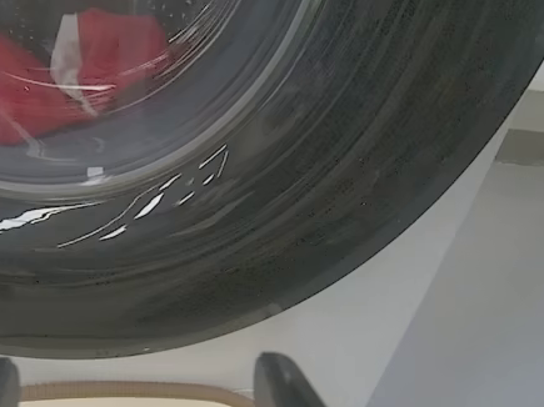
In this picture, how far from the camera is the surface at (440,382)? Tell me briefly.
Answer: Approximately 799 mm.
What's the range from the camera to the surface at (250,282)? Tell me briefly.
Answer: Roughly 380 mm from the viewpoint.
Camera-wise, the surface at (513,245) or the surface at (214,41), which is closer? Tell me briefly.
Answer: I'd say the surface at (214,41).
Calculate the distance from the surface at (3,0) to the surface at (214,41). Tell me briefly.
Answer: Best guess: 145 mm.
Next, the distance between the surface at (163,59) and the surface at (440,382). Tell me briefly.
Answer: That's roughly 573 mm.
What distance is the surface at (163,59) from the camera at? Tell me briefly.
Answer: 420 mm from the camera.
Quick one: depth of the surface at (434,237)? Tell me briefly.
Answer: Estimated at 462 mm.
